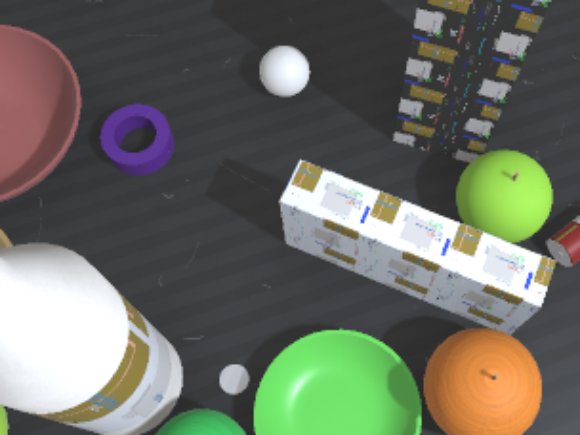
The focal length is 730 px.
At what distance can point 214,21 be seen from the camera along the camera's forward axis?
63.1 centimetres

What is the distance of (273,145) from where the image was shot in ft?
1.924

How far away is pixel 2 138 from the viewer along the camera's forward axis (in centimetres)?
59.5

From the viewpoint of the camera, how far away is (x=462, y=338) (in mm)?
466

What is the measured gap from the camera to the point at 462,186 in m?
0.519
